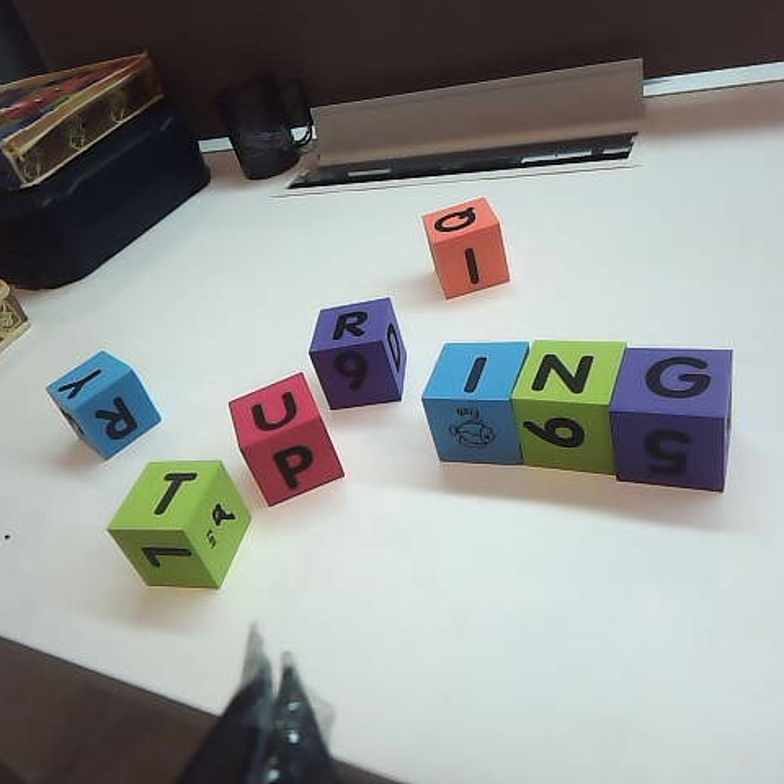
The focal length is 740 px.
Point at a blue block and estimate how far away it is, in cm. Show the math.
Pixel: (469, 409)
Edge pixels: (471, 460), (477, 343)
Span in pixels = √((477 - 471)² + (460 - 343)²) = 117 px
Physical span ≈ 6.9 cm
Distance from the camera = focal length × physical span / span in pixels = 740 × 6.9 / 117 = 43.6 cm
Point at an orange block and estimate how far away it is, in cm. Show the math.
Pixel: (466, 240)
Edge pixels: (457, 205), (478, 289)
Span in pixels = √((478 - 457)² + (289 - 205)²) = 87 px
Physical span ≈ 6.8 cm
Distance from the camera = focal length × physical span / span in pixels = 740 × 6.8 / 87 = 57.8 cm
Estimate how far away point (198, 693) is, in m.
0.368
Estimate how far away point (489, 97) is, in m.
0.777
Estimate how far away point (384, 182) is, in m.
0.795
